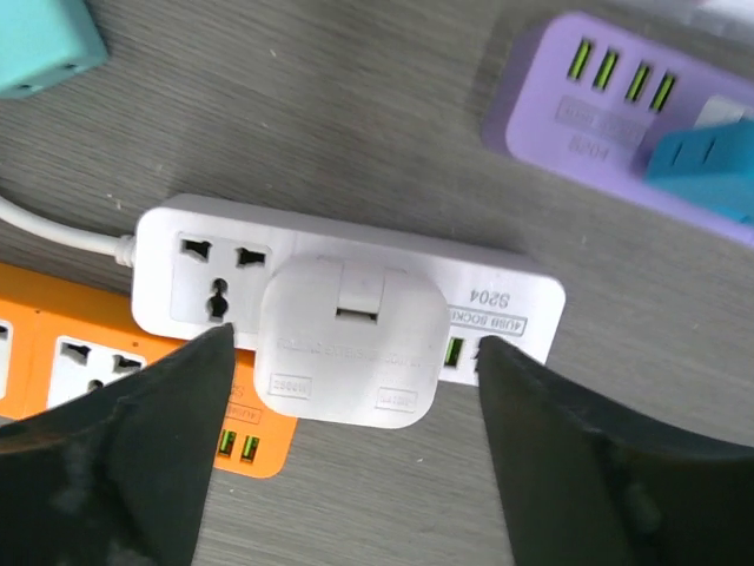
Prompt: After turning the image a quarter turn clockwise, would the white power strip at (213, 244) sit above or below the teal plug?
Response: below

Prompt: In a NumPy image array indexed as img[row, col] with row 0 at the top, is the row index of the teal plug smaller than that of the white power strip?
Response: yes

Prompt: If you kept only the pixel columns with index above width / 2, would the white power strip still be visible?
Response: no

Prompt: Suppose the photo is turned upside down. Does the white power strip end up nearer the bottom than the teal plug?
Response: no

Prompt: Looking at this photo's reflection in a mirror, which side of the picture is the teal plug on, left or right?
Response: right

